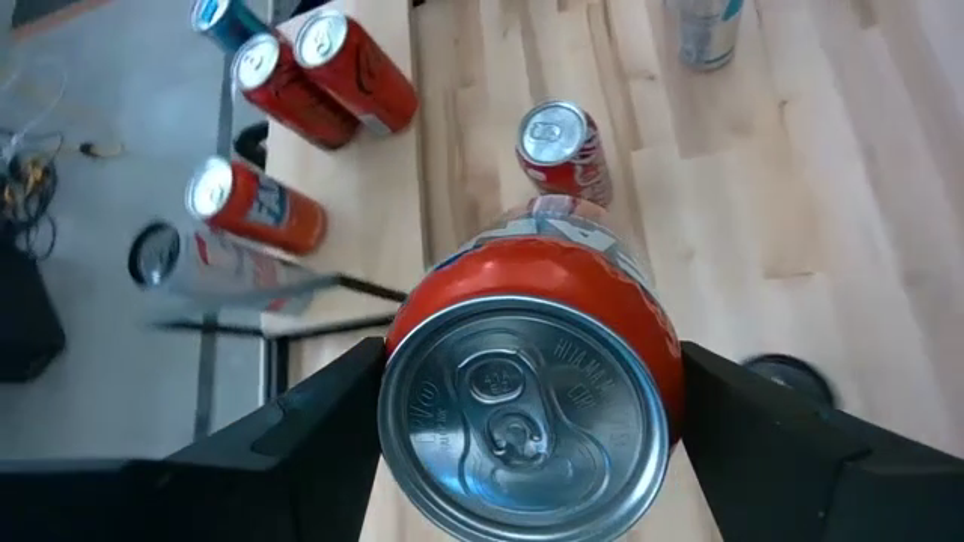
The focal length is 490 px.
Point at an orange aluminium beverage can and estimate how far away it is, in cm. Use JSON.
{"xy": [339, 54], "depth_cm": 40.2}
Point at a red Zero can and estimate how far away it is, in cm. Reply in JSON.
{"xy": [561, 145], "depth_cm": 36.1}
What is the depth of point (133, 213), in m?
2.033
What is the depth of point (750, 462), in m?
0.076
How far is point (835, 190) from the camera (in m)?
0.399
